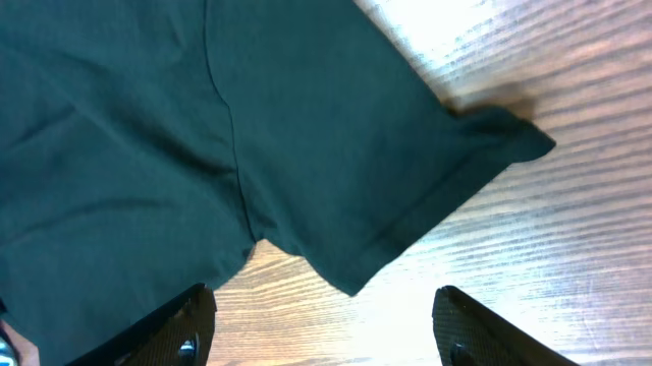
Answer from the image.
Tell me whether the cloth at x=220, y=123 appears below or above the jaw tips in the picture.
above
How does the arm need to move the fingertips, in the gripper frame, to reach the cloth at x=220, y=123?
2.6 in left, 0.7 in up, 5.2 in forward
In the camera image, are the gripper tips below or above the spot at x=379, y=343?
above
